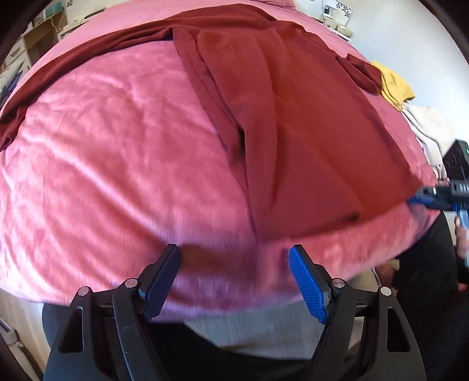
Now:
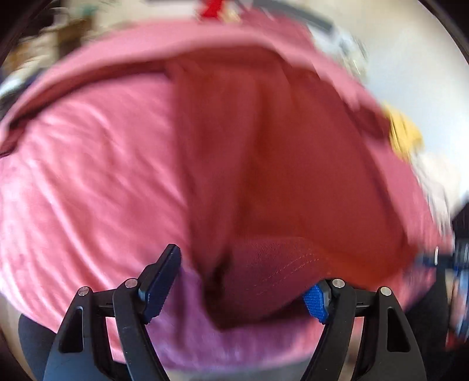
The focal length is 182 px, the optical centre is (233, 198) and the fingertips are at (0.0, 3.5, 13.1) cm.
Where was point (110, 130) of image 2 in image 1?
[126, 88]
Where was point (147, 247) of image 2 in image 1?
[194, 176]
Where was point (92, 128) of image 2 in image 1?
[105, 90]
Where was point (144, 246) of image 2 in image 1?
[192, 176]
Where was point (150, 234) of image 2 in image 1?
[195, 164]
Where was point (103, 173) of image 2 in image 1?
[130, 122]
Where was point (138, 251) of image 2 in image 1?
[185, 181]
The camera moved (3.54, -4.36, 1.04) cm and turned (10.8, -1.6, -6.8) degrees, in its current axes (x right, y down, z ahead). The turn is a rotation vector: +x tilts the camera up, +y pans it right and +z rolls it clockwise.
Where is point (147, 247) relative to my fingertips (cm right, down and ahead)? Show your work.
In image 1: (194, 176)
Lens distortion: too large to triangulate
Depth by eye ≈ 14.2 cm
Right of the camera ≈ -7.6 cm
Down from the camera ≈ 4.3 cm
Offset = (right, down, depth) − fingertips = (-7.6, 4.3, 14.2) − (0.0, 3.5, 13.1) = (-7.6, 0.8, 1.1) cm
Would closing now pinch that exact spot? no
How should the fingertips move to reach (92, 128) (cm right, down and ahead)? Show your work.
In image 1: (105, 90)
Lens distortion: too large to triangulate
Depth by eye ≈ 18.7 cm
Right of the camera ≈ -20.3 cm
Down from the camera ≈ -10.1 cm
Offset = (right, down, depth) − fingertips = (-20.3, -10.1, 18.7) − (0.0, 3.5, 13.1) = (-20.3, -13.6, 5.6) cm
Would closing now pinch that exact spot? no
